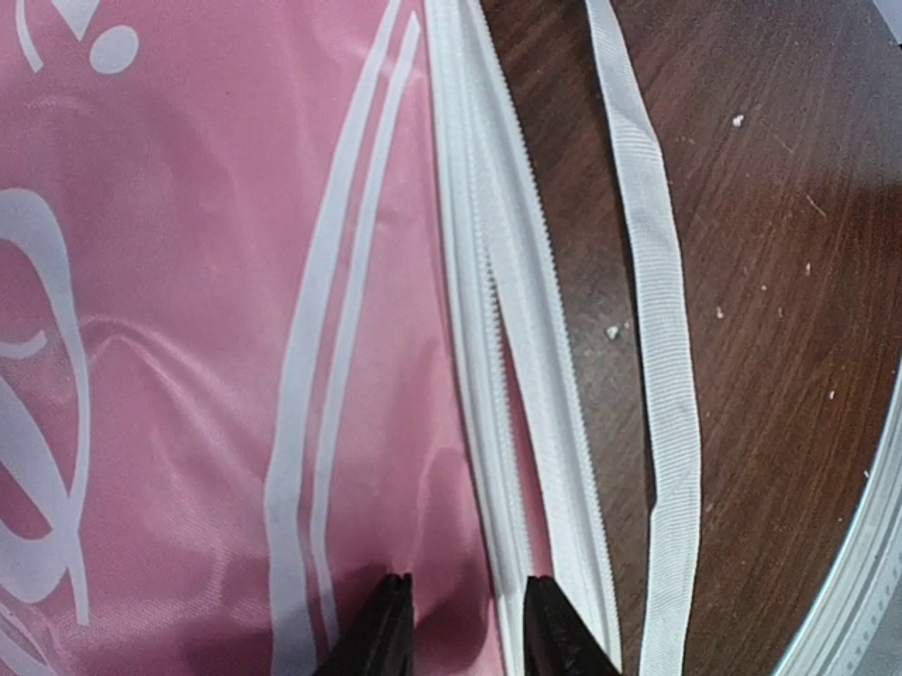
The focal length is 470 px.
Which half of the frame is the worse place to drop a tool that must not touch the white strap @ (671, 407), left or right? right
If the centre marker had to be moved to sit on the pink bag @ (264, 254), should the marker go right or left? left
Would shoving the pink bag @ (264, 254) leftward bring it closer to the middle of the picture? no
